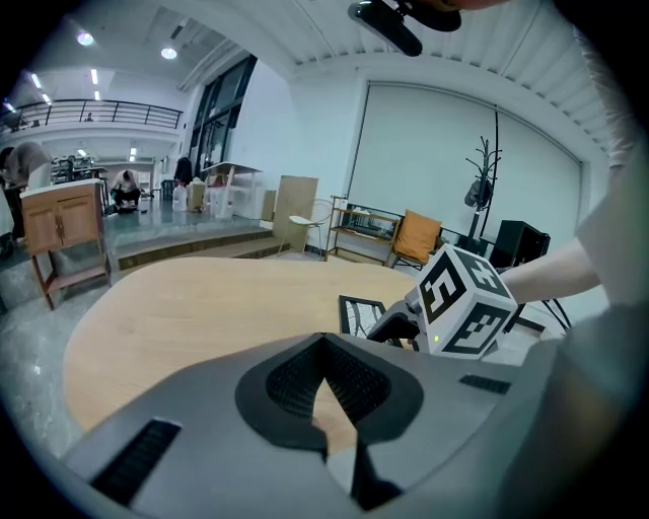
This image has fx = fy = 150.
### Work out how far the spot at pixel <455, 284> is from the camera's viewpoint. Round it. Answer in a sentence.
I'd estimate 0.1 meters.

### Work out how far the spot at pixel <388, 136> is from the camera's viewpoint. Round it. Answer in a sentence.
I'd estimate 1.6 meters.

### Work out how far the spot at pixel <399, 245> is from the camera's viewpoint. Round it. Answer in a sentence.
I'd estimate 1.5 meters.

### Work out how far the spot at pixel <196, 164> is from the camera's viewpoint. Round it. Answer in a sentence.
I'd estimate 3.7 meters.

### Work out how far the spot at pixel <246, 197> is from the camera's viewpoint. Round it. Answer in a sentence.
I'd estimate 2.3 meters.

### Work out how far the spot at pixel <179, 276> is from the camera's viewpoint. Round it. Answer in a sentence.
I'd estimate 0.3 meters.

